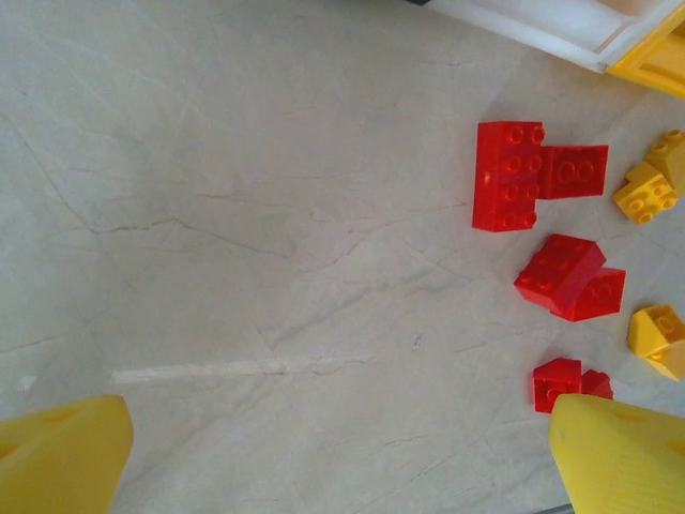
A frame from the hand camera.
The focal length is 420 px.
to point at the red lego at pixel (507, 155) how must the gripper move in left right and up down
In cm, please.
right by 9.7 cm; up by 2.1 cm
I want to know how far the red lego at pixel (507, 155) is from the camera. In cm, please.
about 23.7 cm
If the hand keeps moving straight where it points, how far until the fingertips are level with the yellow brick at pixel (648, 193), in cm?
about 21.3 cm
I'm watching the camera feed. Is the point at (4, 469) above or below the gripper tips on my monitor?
below
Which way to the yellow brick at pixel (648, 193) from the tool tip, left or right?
right
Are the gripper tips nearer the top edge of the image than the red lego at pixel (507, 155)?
no
